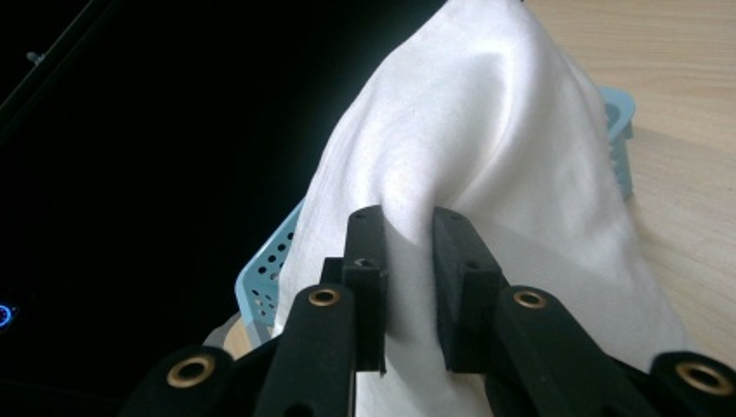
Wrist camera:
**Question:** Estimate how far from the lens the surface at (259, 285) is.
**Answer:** 379 mm.

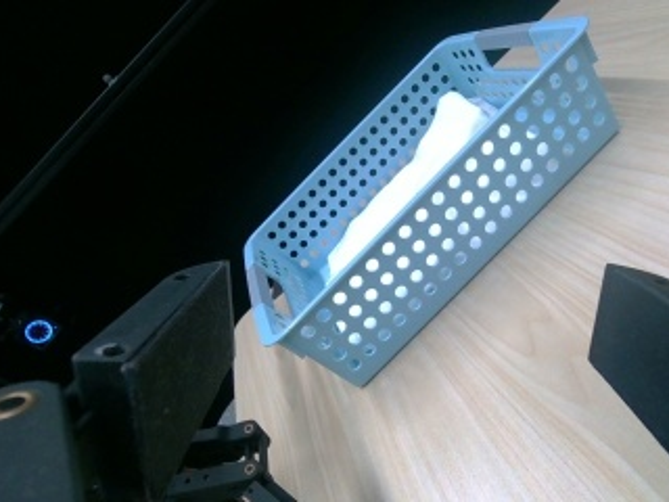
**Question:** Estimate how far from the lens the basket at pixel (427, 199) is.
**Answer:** 286 mm.

